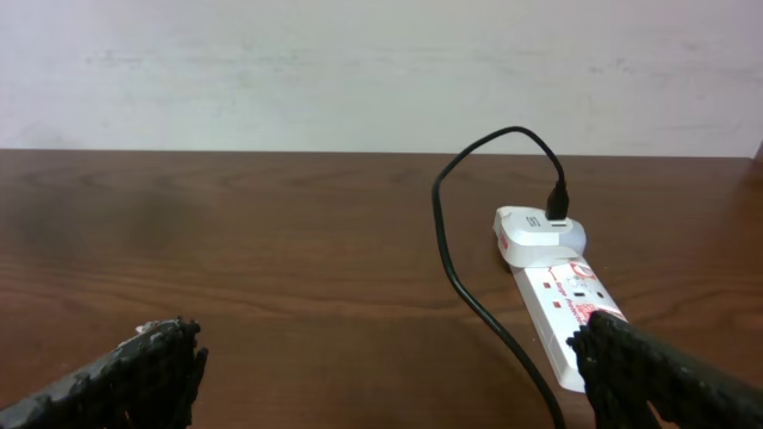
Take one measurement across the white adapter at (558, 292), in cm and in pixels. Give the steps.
Real span: about 6.6 cm
Edges: (527, 306), (595, 276)
Span in pixels = sqrt((595 - 527)^2 + (306 - 276)^2) = 74 px
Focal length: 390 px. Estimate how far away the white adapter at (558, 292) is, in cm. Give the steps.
Depth = focal length * real span / span in pixels = 390 * 6.6 / 74 = 34.8 cm
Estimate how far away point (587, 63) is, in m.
0.54
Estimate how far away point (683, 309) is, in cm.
33.3
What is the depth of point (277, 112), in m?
0.60
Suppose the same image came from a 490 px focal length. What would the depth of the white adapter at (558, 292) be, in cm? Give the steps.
Depth = focal length * real span / span in pixels = 490 * 6.6 / 74 = 43.7 cm
